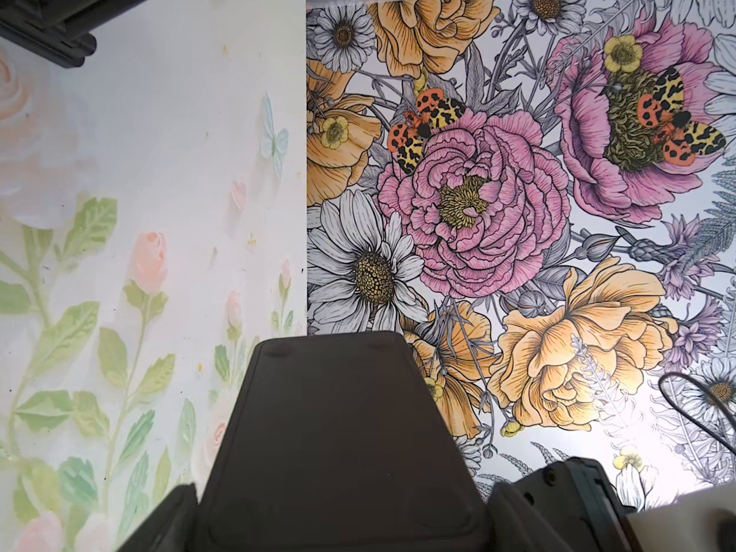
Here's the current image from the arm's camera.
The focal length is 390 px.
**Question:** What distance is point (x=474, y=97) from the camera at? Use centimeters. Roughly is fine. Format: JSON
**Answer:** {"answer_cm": 76}

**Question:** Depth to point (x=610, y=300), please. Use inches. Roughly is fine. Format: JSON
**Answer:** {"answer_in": 31}

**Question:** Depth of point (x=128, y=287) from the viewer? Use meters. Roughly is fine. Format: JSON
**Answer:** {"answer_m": 0.30}

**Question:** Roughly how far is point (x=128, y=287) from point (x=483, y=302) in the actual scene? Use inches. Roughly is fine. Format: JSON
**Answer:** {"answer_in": 26}

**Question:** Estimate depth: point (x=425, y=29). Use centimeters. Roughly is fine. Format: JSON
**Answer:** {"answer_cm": 76}

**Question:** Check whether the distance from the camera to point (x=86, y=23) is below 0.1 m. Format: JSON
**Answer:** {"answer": false}

